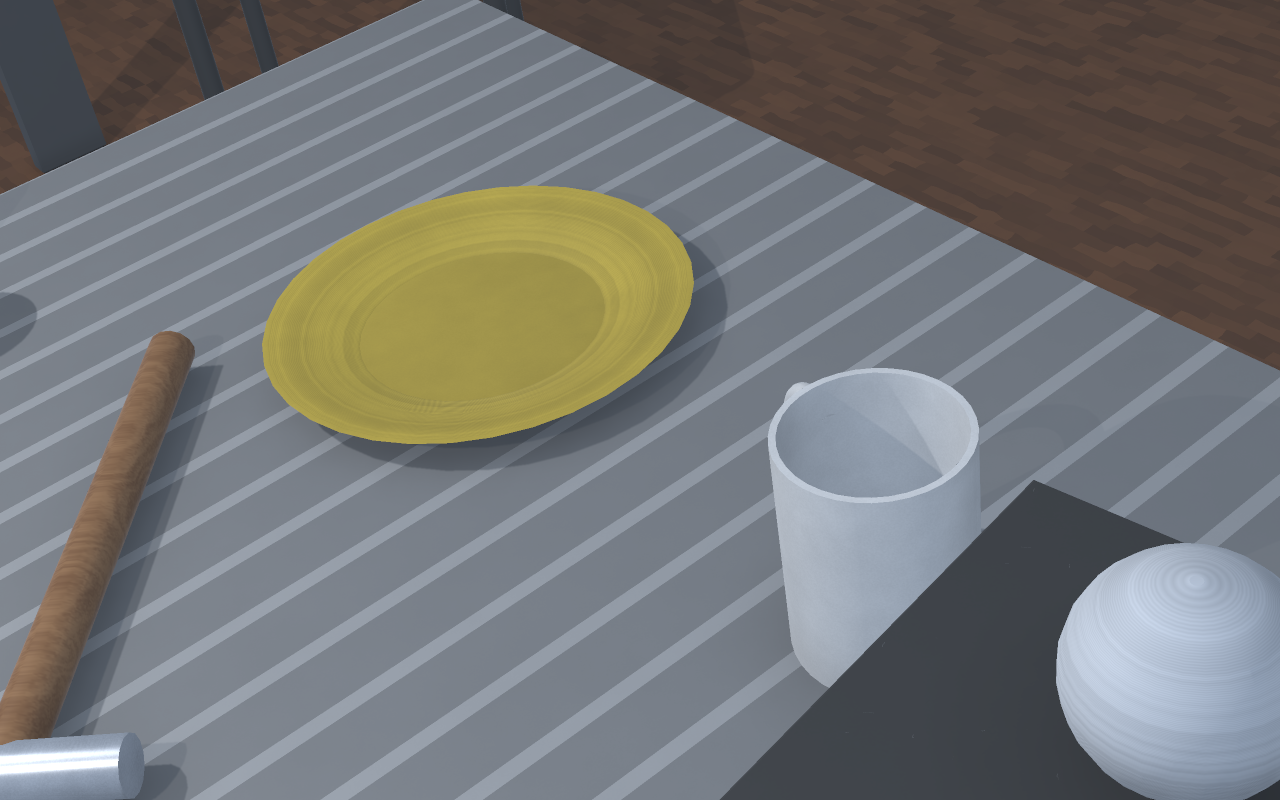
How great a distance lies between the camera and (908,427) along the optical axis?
712mm

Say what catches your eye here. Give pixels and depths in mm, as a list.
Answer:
- mug [861,539]: 652 mm

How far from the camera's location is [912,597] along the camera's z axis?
671 millimetres

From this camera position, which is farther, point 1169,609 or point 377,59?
point 377,59

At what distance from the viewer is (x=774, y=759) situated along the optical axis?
0.417 meters

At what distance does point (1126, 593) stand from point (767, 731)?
348mm

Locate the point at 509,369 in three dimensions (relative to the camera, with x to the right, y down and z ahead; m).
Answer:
(-0.068, -0.016, 0.910)

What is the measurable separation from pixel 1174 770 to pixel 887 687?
84 mm

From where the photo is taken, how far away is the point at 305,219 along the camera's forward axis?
1065 millimetres

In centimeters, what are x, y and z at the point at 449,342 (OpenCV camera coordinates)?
(-10.2, -3.1, 93.6)

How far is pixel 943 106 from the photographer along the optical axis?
2493mm

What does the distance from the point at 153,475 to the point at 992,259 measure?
1.481 ft

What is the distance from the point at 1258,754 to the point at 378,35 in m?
1.003

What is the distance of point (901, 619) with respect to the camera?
1.464 ft

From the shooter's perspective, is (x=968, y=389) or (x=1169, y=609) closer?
(x=1169, y=609)

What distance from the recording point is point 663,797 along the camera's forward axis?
26.91 inches

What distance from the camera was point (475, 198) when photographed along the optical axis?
1025mm

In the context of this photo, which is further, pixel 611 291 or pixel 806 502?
pixel 611 291
